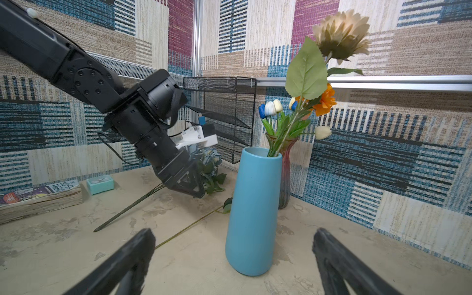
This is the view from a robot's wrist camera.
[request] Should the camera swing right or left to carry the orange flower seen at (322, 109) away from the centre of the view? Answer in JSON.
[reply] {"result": "left"}
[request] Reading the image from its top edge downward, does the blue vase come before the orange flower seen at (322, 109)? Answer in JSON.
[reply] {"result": "no"}
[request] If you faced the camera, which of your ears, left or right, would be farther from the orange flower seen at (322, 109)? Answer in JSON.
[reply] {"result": "right"}
